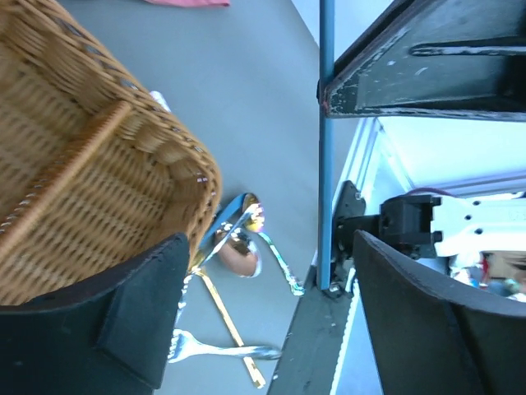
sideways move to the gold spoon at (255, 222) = Left 1.6 centimeters
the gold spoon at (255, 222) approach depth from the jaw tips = 13.7 centimeters
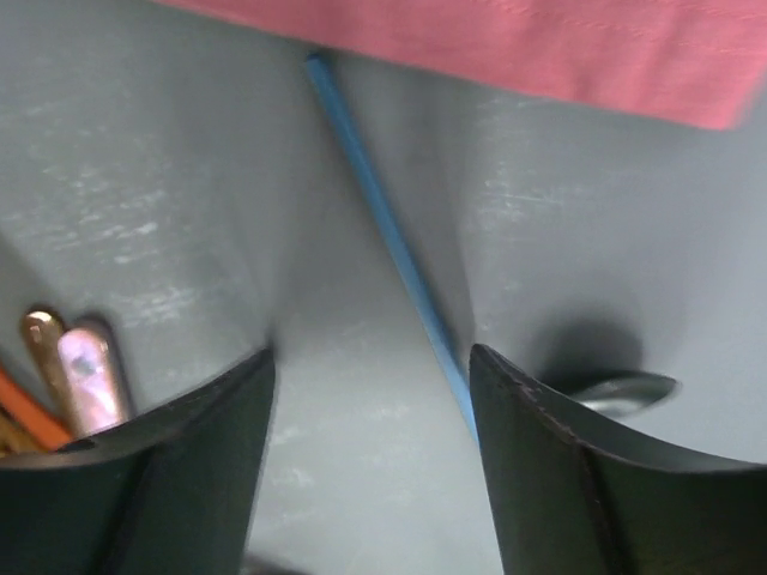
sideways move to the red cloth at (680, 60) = Right 6.6 centimeters
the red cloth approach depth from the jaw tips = 2.0 centimeters
